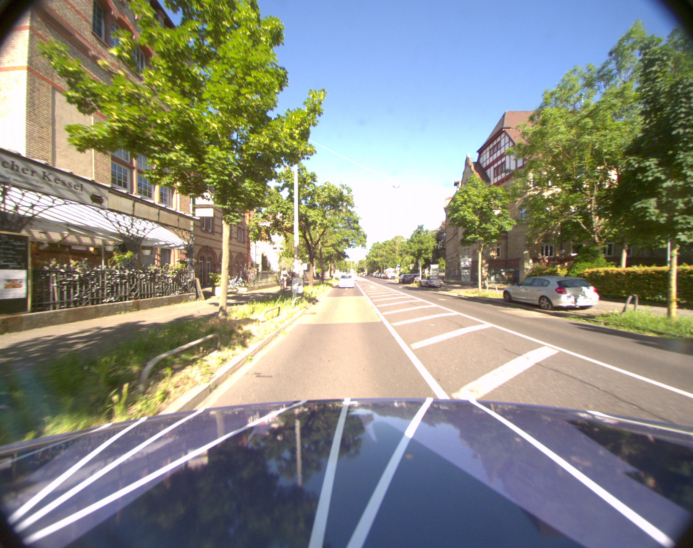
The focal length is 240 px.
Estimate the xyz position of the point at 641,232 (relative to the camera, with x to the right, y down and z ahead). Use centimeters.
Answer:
(886, -131, 733)

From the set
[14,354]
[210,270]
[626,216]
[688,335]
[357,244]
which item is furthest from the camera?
[357,244]

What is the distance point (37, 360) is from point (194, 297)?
23.4ft

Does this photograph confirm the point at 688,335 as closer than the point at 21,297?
No

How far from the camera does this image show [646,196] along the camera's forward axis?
6.91 m

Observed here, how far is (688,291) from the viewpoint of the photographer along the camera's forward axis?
942cm

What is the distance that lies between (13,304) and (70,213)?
12.1ft

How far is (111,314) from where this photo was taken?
7.03 m

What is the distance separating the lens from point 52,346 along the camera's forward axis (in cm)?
469

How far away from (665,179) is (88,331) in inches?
593

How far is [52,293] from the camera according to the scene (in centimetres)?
574

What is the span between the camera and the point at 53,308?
18.9ft

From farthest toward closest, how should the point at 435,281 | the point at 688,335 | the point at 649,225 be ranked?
the point at 435,281, the point at 649,225, the point at 688,335

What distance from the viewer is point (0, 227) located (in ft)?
16.0

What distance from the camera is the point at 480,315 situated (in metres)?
9.56

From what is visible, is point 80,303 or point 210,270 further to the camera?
point 210,270

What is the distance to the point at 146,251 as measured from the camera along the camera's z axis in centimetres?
841

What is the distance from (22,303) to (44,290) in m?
0.51

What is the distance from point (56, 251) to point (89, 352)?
25.7 ft

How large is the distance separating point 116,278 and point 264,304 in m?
4.45

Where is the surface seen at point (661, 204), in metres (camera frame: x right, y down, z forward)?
(8.40, -1.92, 6.51)

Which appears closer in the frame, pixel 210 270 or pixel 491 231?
pixel 491 231

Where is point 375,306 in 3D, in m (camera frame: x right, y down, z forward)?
(1.35, 1.45, 11.74)
